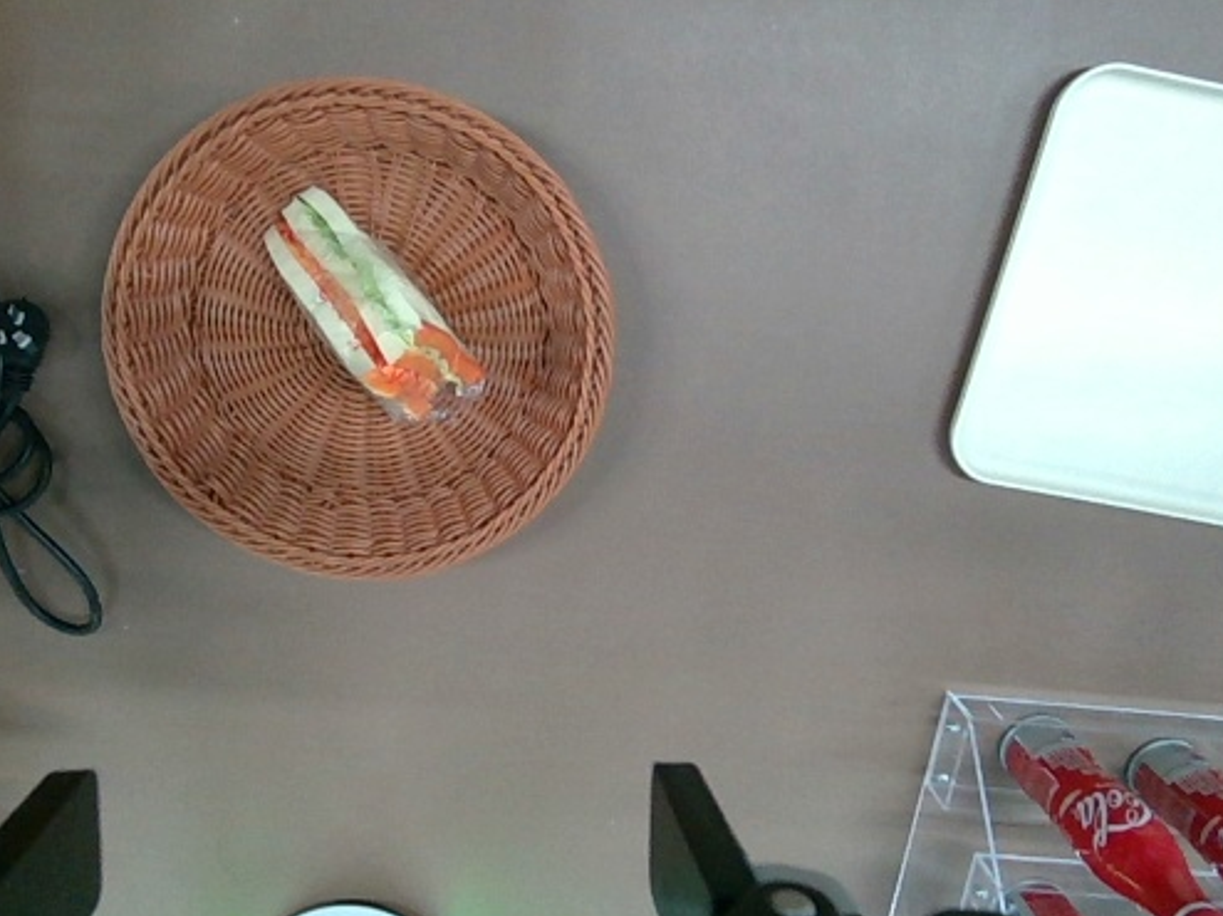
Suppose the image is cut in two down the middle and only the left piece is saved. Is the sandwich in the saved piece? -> Yes.
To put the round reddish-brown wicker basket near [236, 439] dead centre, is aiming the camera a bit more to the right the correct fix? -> No.
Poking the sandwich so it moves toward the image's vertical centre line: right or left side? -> Left.
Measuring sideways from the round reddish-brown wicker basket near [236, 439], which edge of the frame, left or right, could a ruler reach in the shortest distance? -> Left.
